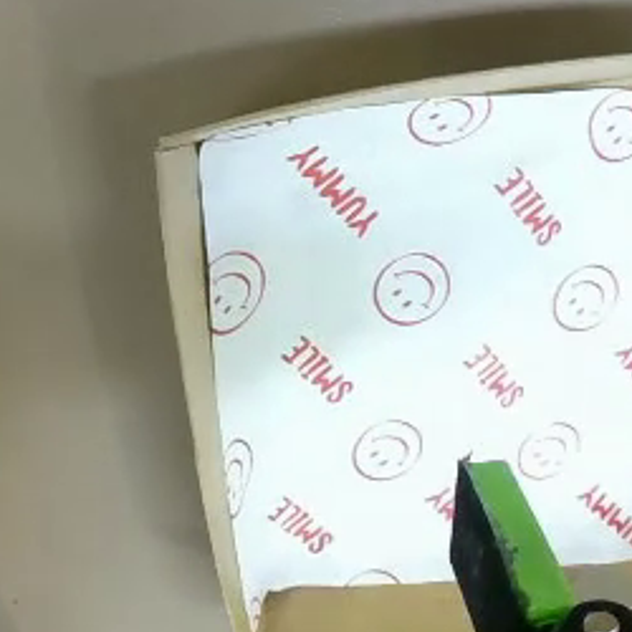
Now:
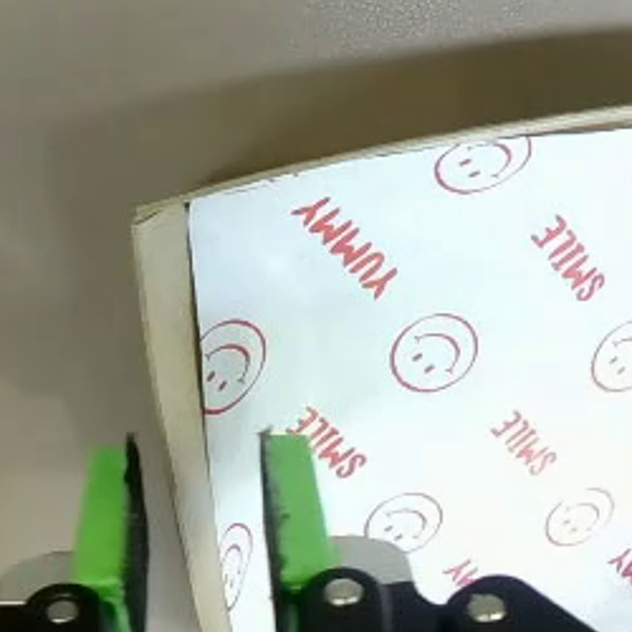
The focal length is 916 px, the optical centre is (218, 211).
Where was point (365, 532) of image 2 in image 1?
[351, 453]
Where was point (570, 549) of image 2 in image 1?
[541, 483]
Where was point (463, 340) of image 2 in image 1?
[437, 277]
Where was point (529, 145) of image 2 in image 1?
[489, 102]
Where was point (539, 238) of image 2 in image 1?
[501, 187]
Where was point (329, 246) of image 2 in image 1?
[319, 189]
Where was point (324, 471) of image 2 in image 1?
[317, 396]
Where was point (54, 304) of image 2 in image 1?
[80, 236]
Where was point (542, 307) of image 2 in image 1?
[506, 249]
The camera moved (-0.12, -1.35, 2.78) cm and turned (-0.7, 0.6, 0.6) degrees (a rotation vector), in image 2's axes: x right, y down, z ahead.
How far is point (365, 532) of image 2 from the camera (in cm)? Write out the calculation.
Match in image 1: (351, 453)
Lens distortion: too large to triangulate
Depth ≈ 18.9 cm
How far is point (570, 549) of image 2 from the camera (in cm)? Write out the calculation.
Match in image 1: (541, 483)
Lens distortion: too large to triangulate
Depth ≈ 19.9 cm
